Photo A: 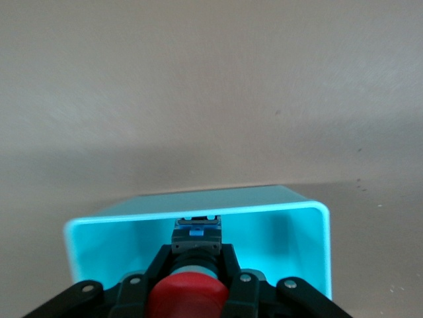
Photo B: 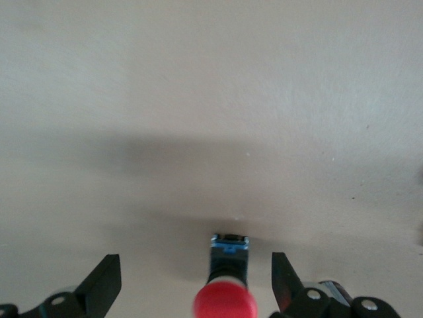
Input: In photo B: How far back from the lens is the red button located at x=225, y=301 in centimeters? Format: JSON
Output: {"value_cm": 15.0}
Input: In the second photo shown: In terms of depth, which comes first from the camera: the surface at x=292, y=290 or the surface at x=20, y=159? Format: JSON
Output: {"value": "surface at x=292, y=290"}
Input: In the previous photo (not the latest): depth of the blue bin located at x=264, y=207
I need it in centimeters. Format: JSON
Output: {"value_cm": 14.2}
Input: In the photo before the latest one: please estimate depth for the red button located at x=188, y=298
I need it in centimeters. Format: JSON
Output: {"value_cm": 9.5}
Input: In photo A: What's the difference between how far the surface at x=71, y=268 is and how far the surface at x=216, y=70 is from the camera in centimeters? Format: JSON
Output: {"value_cm": 3.3}
